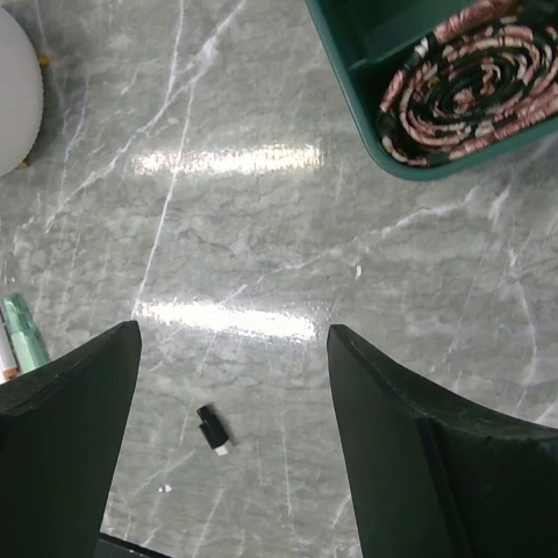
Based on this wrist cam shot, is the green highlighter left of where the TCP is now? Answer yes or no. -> Yes.
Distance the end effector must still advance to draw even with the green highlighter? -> The approach depth from the fingertips to the green highlighter is about 144 millimeters.
